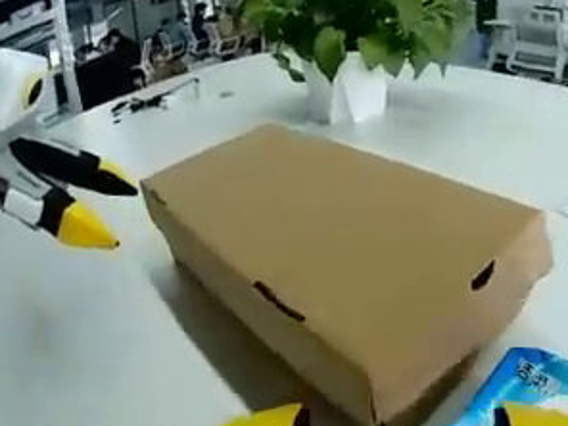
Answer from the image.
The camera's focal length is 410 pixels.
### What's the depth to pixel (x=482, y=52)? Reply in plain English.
It's 399.7 cm away.

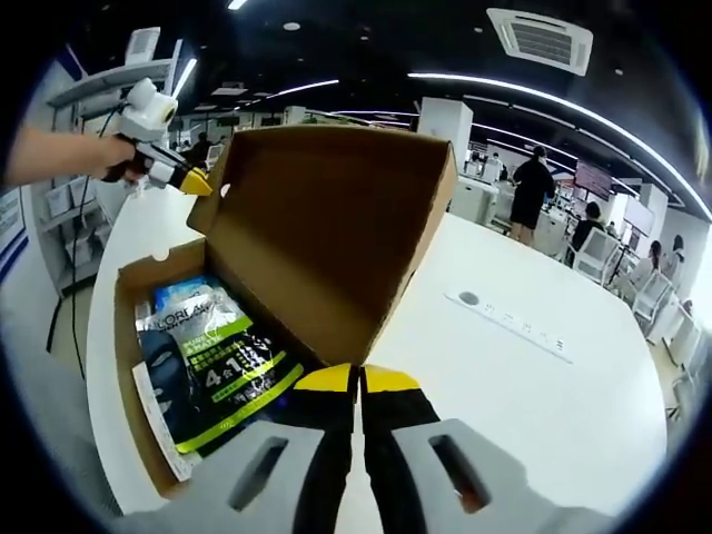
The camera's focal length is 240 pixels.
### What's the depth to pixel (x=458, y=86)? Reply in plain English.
It's 341.7 cm away.

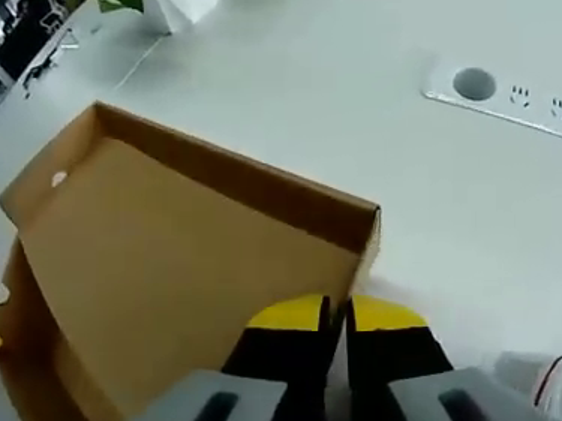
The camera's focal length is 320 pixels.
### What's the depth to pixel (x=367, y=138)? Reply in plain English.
It's 24.7 cm away.

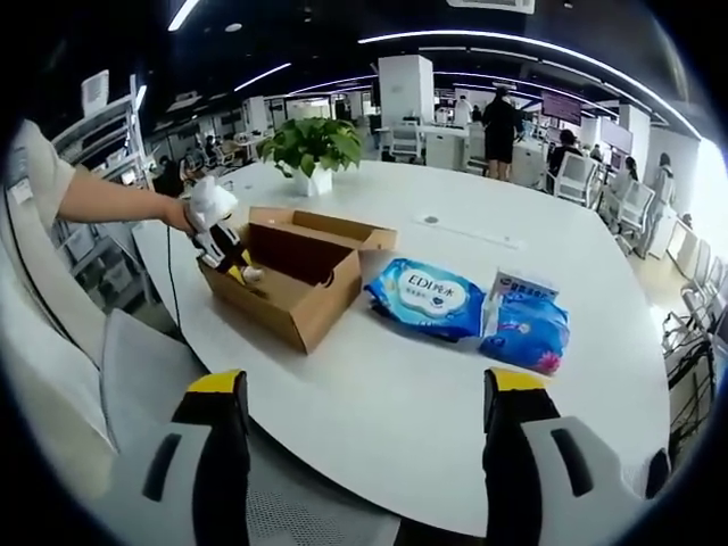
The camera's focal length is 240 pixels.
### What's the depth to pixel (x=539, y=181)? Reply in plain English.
It's 214.2 cm away.

